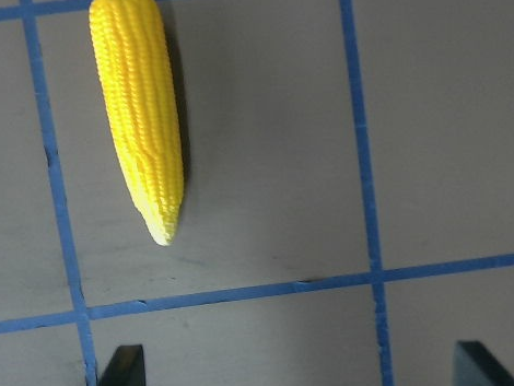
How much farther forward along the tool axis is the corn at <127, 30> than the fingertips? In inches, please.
8.0
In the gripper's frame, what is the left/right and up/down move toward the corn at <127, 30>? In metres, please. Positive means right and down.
(-0.101, -0.136)
